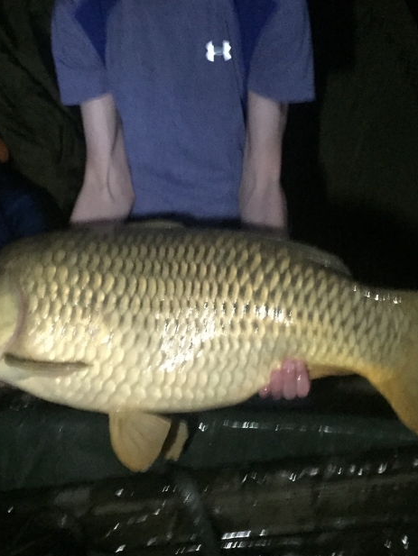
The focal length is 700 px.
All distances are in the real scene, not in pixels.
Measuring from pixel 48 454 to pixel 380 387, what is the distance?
595mm

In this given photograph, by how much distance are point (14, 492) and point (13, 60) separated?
1.04 meters

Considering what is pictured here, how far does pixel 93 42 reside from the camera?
4.53ft

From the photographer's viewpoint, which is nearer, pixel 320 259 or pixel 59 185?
pixel 320 259

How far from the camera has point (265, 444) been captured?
49.3 inches

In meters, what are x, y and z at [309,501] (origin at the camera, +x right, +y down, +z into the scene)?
(0.17, 0.38, 1.23)

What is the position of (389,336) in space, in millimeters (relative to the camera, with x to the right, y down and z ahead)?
(250, 81, 984)

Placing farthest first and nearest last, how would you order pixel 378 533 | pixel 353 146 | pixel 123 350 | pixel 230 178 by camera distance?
pixel 353 146
pixel 230 178
pixel 378 533
pixel 123 350

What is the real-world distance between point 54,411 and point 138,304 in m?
0.39

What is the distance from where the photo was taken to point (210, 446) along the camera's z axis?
125cm

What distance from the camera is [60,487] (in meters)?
1.24

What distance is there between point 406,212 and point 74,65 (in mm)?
963

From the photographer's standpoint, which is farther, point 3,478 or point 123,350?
point 3,478

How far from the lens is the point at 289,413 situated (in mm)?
1235

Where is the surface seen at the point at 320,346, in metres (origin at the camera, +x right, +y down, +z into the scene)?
(0.15, 0.09, 0.98)

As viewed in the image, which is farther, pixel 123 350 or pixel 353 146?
pixel 353 146

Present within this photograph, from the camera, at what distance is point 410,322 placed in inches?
38.9

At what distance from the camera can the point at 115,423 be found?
3.35ft

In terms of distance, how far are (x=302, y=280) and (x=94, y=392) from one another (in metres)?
0.33

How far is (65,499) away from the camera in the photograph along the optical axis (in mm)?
1222

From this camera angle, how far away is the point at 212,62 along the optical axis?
1376 millimetres

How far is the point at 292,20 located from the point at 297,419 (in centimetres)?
74

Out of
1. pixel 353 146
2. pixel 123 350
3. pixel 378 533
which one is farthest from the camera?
pixel 353 146
